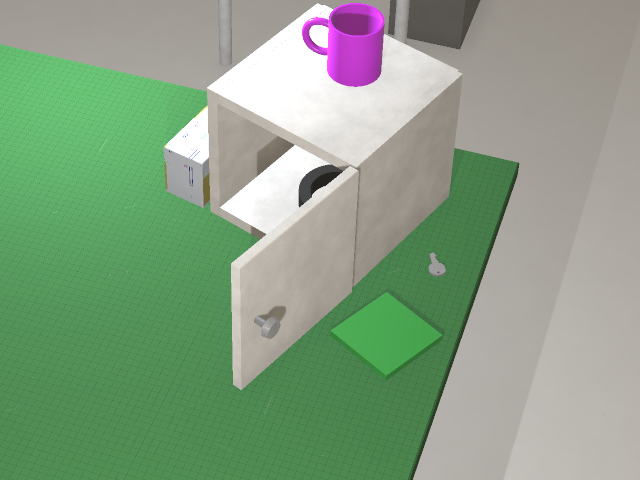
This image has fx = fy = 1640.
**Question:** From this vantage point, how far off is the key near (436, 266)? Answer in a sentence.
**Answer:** The photo places the key near (436, 266) at a depth of 2.21 meters.

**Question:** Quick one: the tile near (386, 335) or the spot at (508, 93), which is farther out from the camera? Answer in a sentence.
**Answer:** Of the two, the spot at (508, 93) and the tile near (386, 335), the farther is the spot at (508, 93).

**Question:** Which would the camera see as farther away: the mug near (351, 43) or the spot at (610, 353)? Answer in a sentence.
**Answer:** Checking the mug near (351, 43) against the spot at (610, 353), the farther from the camera turns out to be the spot at (610, 353).

